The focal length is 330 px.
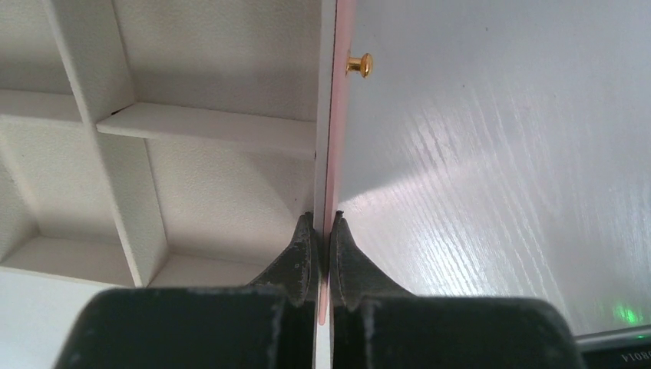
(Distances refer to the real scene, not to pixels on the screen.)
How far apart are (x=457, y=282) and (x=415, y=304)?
16.5 centimetres

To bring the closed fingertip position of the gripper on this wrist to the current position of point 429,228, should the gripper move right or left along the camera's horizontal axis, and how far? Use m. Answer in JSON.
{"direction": "right", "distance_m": 0.052}

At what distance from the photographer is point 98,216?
0.165m

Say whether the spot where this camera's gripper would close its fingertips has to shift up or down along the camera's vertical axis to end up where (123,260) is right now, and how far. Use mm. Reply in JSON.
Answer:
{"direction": "down", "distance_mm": 21}

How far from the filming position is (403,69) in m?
0.127

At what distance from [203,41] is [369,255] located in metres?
0.127

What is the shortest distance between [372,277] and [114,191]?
10.7 centimetres

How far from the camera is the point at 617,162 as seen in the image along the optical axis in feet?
0.439

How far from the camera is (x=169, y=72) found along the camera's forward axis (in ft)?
0.418

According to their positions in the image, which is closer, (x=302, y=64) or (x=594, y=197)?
(x=302, y=64)

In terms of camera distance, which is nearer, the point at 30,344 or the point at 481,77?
the point at 481,77

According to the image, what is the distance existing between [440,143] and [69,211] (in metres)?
0.183

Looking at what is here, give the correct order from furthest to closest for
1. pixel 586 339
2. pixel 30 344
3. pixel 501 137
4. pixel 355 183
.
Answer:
pixel 30 344
pixel 586 339
pixel 355 183
pixel 501 137

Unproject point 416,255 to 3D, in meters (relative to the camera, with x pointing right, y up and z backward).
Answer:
(0.046, -0.037, -0.173)

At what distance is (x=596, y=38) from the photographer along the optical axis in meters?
0.113

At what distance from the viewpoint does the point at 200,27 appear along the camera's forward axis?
0.119 meters

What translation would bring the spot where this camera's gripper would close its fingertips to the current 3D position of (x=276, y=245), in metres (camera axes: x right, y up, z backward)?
(-0.023, -0.012, -0.010)

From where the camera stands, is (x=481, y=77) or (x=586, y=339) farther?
(x=586, y=339)

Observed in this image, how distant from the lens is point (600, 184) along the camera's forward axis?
0.140m

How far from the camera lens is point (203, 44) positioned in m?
0.121

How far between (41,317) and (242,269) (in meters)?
0.214

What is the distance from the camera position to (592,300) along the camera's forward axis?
0.173 meters

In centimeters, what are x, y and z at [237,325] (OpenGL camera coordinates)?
(-0.8, -1.3, -3.1)

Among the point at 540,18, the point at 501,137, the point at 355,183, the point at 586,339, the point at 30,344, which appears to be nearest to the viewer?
the point at 540,18

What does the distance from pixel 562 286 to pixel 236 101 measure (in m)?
0.184

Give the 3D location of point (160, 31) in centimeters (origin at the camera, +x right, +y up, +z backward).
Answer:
(-6.2, 5.6, -12.1)

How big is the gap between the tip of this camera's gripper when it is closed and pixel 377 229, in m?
0.033
